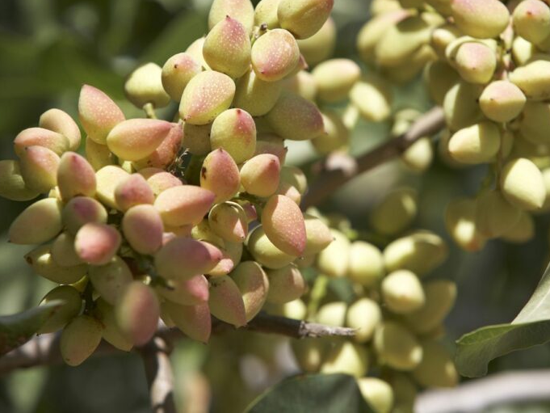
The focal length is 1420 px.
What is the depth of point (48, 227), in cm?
42.4
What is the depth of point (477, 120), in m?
0.513
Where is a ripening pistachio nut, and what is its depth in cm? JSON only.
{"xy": [98, 113], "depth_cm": 44.2}
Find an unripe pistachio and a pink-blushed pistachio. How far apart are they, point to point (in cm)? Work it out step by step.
Unripe pistachio: pixel (137, 313), depth ≈ 40.1 cm
Pink-blushed pistachio: pixel (136, 137), depth ≈ 43.3 cm
Offset across the image ≈ 5.1 cm
Depth offset = 43.3 − 40.1 = 3.2 cm
Straight-line distance = √(offset across the image² + depth offset²) = √(5.1² + 3.2²) = 6.0 cm
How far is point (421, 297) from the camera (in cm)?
55.6
